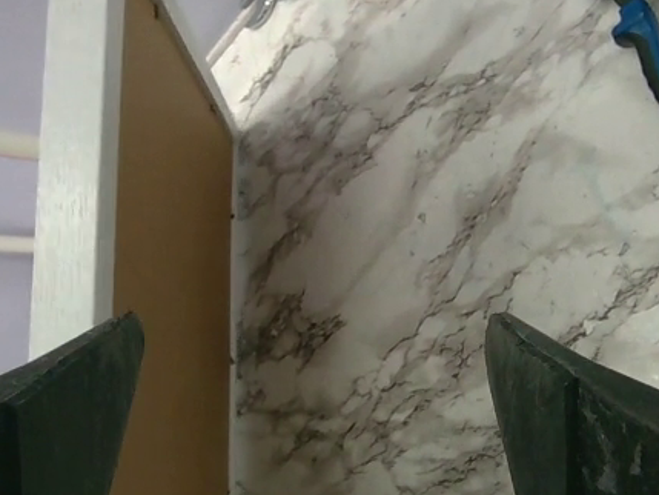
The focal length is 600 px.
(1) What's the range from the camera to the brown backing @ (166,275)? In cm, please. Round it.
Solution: 35 centimetres, roughly.
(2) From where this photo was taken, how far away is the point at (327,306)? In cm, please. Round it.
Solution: 47 centimetres, roughly.
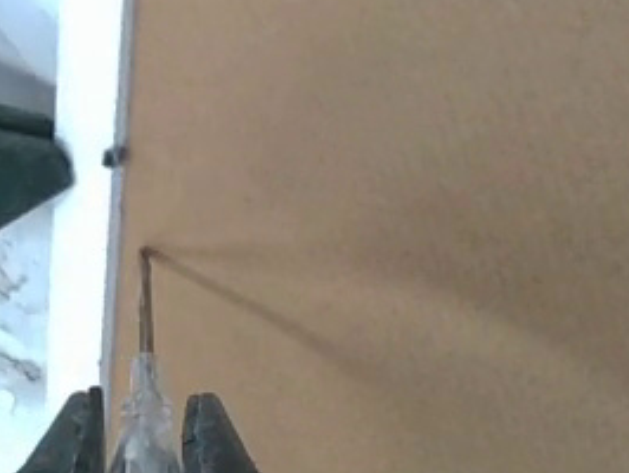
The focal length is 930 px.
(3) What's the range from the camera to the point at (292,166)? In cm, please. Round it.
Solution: 19 centimetres, roughly.
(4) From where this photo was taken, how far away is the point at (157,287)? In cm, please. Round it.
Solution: 22 centimetres, roughly.
